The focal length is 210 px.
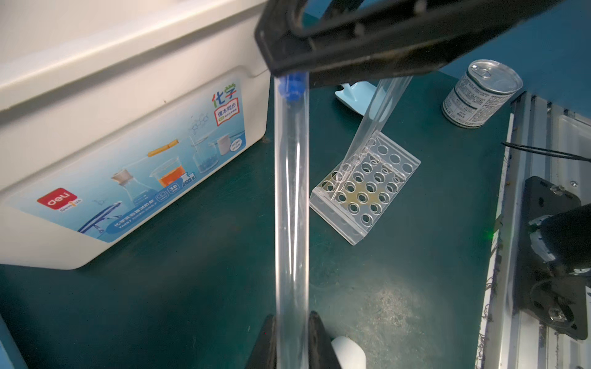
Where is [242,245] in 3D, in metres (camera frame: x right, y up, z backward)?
(-0.054, -0.045, -0.231)

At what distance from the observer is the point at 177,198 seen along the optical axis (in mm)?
229

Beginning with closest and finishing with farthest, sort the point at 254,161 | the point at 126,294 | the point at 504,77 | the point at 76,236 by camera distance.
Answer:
1. the point at 76,236
2. the point at 126,294
3. the point at 254,161
4. the point at 504,77

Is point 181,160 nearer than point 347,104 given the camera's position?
Yes

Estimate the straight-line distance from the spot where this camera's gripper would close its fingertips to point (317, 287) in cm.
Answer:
13.6

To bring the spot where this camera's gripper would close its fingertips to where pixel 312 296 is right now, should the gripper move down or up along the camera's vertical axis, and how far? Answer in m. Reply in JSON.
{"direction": "down", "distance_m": 0.042}

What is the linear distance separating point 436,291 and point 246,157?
0.891 feet

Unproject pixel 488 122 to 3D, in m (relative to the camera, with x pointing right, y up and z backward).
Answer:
(0.336, 0.127, -0.351)

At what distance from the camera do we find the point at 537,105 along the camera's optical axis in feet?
1.243

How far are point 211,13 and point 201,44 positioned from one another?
0.064ft

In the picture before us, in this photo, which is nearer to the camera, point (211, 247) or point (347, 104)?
point (211, 247)

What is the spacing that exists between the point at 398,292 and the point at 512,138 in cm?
34.3

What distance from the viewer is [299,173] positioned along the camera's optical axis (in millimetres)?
86

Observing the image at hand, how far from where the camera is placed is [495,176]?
30.5 cm

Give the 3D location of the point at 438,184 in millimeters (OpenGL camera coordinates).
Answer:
(207, 23, -290)

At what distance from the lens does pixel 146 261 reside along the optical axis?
0.215 m

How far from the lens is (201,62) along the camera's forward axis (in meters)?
0.133

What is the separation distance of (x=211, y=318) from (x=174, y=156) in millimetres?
145

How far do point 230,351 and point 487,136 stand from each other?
1.527ft

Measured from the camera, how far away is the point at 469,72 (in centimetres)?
29.8

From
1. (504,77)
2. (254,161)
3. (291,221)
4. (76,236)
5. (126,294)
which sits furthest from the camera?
(504,77)

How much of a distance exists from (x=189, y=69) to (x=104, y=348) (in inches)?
9.08

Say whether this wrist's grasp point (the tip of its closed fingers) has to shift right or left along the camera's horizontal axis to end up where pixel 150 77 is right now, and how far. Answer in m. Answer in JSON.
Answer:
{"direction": "left", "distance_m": 0.078}

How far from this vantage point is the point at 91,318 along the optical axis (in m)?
0.192

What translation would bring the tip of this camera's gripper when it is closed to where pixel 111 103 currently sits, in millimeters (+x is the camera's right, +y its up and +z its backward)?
(-97, 101, -19)

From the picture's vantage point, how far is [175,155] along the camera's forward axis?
17.9 centimetres
